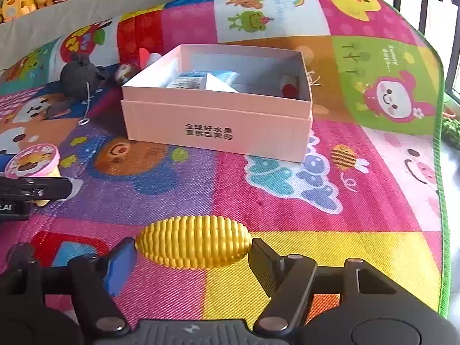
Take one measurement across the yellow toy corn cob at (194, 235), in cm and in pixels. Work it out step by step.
Actual size ≈ 2.6 cm
Opposite edges: (194, 215), (194, 268)
Size in the image = 268 - 215 = 53 px
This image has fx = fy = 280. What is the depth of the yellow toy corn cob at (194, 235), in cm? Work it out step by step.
Depth = focal length * actual size / size in the image = 280 * 2.6 / 53 = 13.7 cm
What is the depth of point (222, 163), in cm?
27.7
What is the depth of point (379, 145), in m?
0.300
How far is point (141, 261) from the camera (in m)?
0.189
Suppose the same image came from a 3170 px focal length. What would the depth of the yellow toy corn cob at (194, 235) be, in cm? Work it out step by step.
Depth = focal length * actual size / size in the image = 3170 * 2.6 / 53 = 155.5 cm
